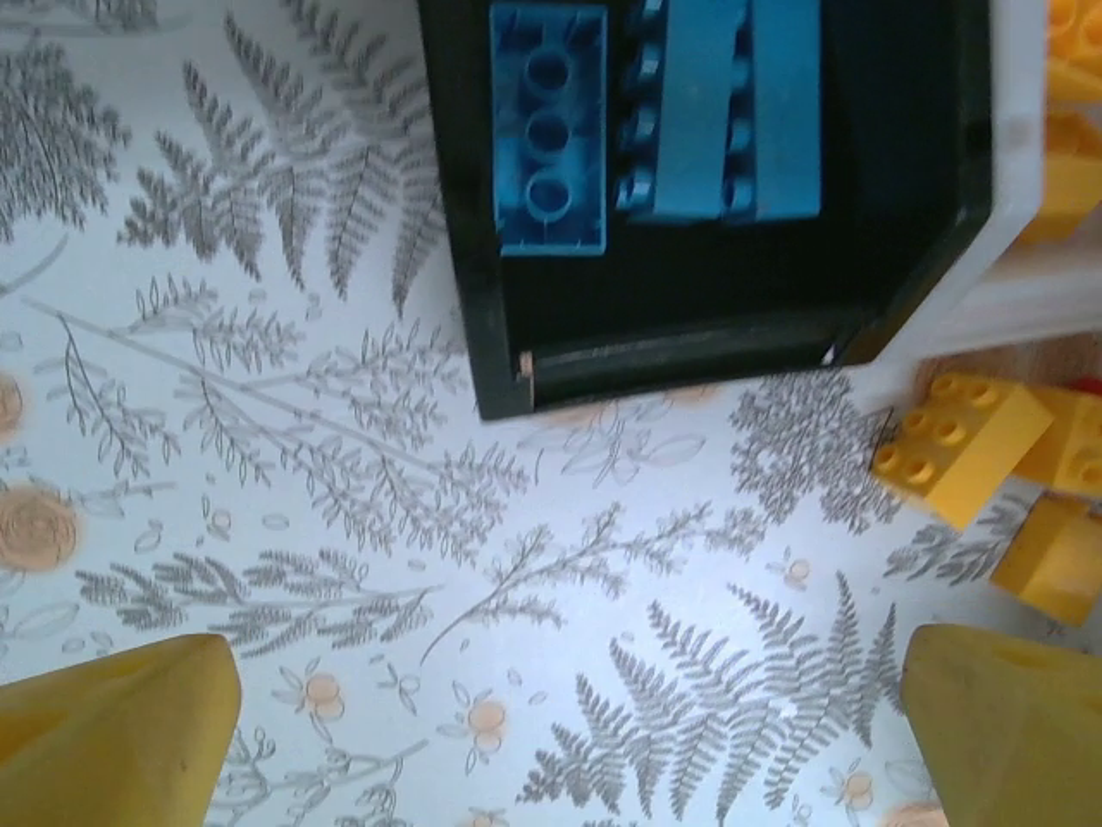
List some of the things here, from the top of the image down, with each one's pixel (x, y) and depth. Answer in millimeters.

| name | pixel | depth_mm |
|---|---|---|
| blue toy brick | [787, 33] | 179 |
| blue toy brick | [548, 62] | 181 |
| blue toy brick | [684, 76] | 178 |
| yellow toy brick | [1073, 143] | 210 |
| black plastic tray | [908, 162] | 162 |
| white plastic container | [968, 309] | 191 |
| yellow toy brick | [953, 452] | 216 |
| yellow toy brick | [1052, 565] | 245 |

